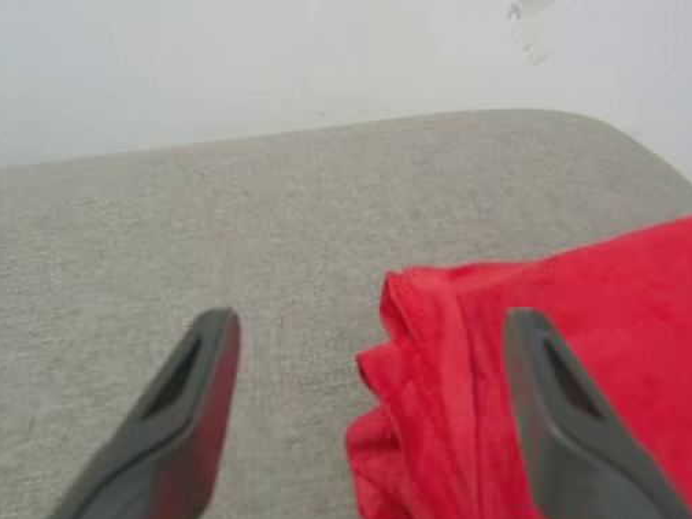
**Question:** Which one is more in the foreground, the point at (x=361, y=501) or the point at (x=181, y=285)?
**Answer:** the point at (x=361, y=501)

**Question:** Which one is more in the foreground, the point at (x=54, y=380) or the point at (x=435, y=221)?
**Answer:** the point at (x=54, y=380)

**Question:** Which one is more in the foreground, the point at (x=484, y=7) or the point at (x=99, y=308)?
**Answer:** the point at (x=99, y=308)

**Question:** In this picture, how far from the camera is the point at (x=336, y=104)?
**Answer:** approximately 59.6 cm

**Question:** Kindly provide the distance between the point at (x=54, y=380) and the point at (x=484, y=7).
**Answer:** approximately 46.8 cm

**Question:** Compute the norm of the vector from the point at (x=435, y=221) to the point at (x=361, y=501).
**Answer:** approximately 16.0 cm

